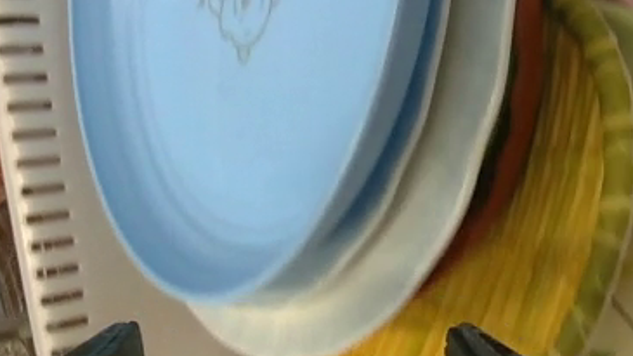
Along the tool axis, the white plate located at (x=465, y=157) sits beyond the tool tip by 31mm.
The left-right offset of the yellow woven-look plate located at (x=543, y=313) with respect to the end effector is 66mm to the right.
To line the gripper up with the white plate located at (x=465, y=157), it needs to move 39mm to the right.
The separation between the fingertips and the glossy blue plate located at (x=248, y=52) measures 106mm.
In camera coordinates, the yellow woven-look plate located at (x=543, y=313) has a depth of 179mm.
